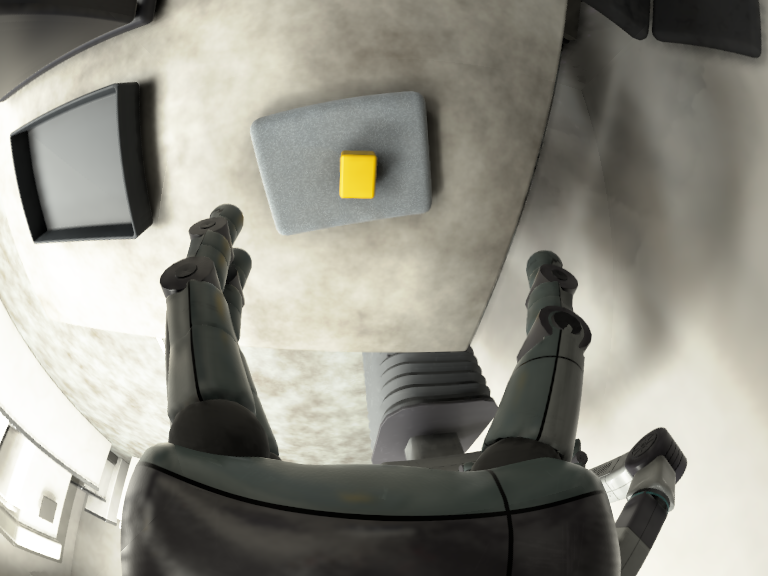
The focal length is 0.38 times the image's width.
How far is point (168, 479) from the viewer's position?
0.078ft

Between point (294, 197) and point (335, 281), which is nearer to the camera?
point (294, 197)

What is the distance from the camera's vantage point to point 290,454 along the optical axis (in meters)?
2.723

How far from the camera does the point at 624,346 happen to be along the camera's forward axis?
719 millimetres

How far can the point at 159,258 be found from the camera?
0.379 meters

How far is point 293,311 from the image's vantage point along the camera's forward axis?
1.551 ft

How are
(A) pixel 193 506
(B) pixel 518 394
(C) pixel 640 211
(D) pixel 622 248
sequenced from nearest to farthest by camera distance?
(A) pixel 193 506, (B) pixel 518 394, (C) pixel 640 211, (D) pixel 622 248

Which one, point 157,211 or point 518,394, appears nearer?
point 518,394

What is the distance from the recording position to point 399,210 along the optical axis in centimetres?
35.9

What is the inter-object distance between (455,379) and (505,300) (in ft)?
3.090

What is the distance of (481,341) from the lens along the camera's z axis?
1.747 meters

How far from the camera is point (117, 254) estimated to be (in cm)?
35.8

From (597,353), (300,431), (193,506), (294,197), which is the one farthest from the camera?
(300,431)

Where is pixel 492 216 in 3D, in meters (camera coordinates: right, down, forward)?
(0.163, -0.107, 0.409)

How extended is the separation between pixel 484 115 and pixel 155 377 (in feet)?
8.835

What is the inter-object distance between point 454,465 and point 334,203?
0.613 m

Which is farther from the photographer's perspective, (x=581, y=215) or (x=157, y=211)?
(x=581, y=215)

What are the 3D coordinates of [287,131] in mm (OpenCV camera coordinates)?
(-109, -176, 284)

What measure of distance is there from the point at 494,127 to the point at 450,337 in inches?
15.04

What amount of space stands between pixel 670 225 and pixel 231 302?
3.332ft

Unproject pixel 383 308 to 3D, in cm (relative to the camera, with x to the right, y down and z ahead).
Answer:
(-0.1, 3.4, 49.0)

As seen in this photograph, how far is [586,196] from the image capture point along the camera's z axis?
0.904m

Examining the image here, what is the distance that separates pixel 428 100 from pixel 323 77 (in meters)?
0.130
